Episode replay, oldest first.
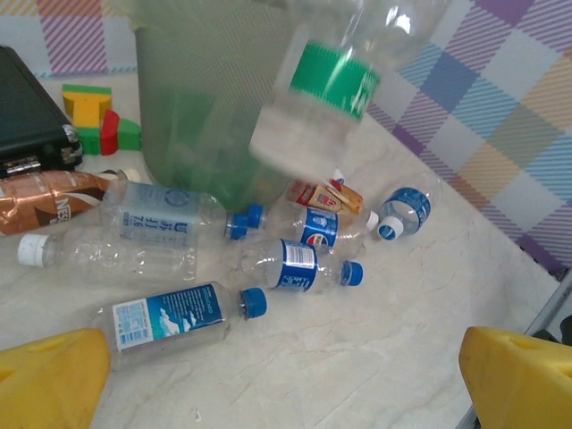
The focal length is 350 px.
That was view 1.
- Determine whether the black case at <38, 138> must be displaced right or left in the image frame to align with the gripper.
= right
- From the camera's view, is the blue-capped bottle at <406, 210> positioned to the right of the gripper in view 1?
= Yes.
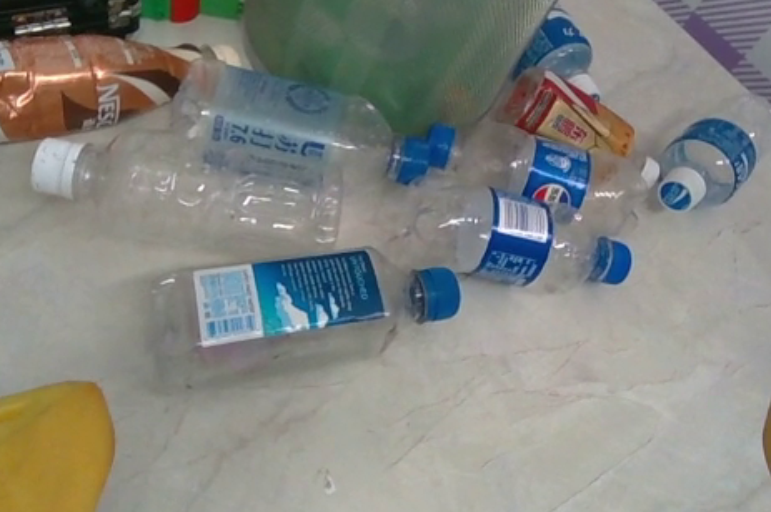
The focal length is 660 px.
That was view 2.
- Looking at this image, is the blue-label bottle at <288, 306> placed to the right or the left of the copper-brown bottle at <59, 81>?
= right
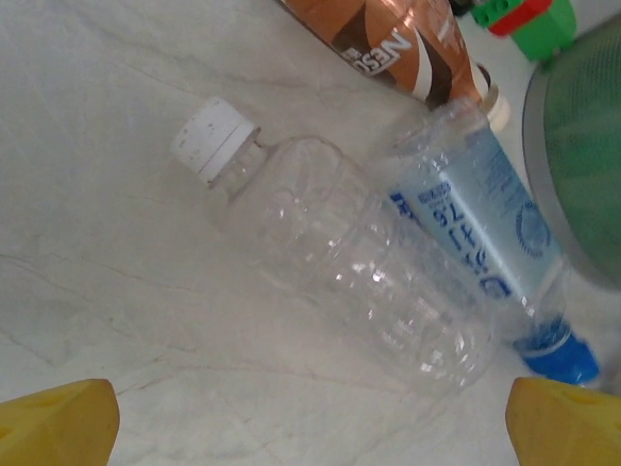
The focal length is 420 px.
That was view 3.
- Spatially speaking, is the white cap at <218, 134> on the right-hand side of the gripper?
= No.
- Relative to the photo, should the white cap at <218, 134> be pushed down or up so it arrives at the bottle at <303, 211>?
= down
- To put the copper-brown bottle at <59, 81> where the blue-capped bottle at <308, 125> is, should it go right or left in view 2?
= right
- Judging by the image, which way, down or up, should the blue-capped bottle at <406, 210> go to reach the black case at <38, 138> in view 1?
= up
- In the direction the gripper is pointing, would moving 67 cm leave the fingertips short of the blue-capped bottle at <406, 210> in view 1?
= No.
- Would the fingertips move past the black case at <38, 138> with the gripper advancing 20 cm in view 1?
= No.
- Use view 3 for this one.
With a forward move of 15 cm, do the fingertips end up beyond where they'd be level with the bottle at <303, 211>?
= Yes.
